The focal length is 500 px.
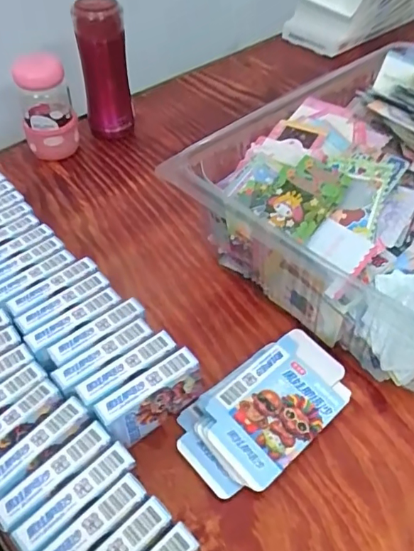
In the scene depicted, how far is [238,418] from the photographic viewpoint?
0.430 metres

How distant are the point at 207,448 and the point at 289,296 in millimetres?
173

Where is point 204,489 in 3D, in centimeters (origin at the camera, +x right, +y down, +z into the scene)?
(-0.2, 17.7, 40.8)

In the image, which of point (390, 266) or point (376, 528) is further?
point (390, 266)

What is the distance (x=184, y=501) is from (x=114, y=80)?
24.11 inches

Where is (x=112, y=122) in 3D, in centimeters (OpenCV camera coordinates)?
(-14.2, -23.0, 74.2)

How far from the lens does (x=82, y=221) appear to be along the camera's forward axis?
647 millimetres

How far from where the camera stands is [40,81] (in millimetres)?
643

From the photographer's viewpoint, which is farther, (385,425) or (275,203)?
(275,203)

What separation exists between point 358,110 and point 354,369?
0.351 metres

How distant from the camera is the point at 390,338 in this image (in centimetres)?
42.1

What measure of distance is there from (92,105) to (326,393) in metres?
0.635

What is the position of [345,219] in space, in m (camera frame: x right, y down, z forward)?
(0.132, -0.054, 0.476)

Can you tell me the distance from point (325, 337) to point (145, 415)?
19.8 cm

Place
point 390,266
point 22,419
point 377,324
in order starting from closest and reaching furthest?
point 22,419, point 377,324, point 390,266

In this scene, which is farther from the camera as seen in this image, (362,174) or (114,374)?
(362,174)

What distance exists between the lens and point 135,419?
40.3cm

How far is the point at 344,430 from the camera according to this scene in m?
0.441

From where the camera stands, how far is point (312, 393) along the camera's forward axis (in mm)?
455

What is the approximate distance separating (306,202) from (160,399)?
0.237 metres

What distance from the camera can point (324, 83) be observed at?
63.1cm

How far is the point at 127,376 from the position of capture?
40.7cm

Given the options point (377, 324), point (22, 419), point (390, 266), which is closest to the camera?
point (22, 419)
